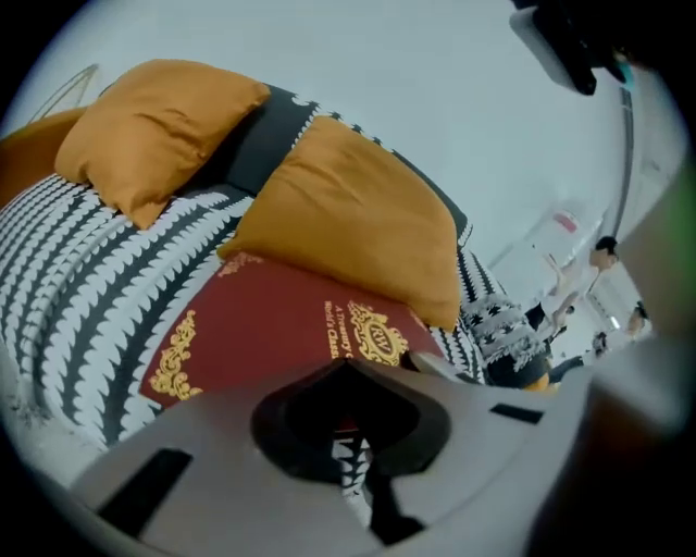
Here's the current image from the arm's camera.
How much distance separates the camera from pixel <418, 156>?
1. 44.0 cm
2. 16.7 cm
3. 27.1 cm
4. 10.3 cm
1
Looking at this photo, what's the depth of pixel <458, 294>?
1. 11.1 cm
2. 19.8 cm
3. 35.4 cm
3
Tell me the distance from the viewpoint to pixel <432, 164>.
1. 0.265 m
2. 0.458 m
2
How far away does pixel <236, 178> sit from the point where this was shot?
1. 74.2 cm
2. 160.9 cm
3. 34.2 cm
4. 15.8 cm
3
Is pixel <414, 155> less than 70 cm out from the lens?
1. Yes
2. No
1
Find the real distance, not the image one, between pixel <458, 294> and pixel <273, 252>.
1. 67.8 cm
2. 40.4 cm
2
